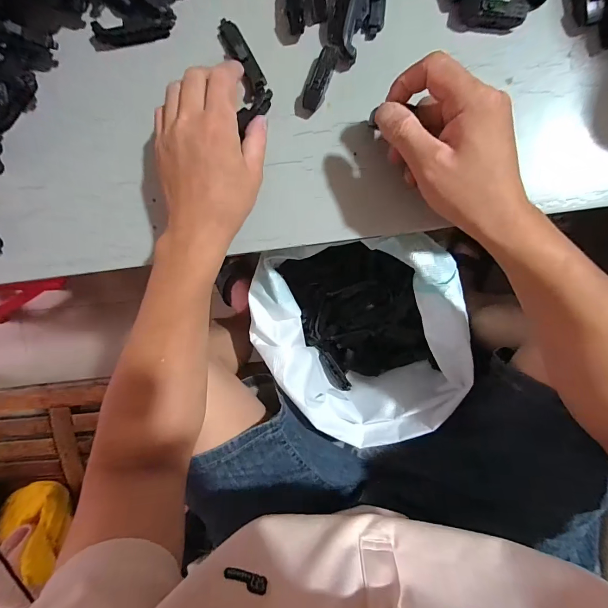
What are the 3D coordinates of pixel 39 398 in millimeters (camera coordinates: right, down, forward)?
(-517, 185, 657)

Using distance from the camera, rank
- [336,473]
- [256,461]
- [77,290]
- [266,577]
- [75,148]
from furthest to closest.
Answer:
[77,290] > [336,473] > [256,461] > [75,148] > [266,577]

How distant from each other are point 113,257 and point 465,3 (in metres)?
0.406

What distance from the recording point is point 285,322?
1.473 feet

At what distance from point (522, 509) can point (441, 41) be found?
484 millimetres

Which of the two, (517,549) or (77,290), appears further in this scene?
(77,290)

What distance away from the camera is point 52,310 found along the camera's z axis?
1013 mm

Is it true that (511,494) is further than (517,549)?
Yes

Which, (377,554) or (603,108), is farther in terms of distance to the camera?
(603,108)

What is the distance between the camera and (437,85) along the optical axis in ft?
0.763

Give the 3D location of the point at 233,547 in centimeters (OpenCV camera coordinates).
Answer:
(-5.2, 18.0, 24.8)

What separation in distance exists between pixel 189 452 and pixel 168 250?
0.203 m

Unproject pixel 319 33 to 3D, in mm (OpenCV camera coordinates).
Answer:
(14, -247, 308)

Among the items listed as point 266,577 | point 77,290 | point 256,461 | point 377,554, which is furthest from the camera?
point 77,290

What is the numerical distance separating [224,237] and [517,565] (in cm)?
33.1

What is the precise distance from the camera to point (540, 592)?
219mm

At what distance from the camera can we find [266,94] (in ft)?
1.003

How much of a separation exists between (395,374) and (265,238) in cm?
33.3

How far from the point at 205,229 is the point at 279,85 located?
0.162 meters

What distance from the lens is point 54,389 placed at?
0.660 m

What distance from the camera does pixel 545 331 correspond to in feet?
0.966

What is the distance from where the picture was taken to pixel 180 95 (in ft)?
0.872

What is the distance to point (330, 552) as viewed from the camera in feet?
0.831
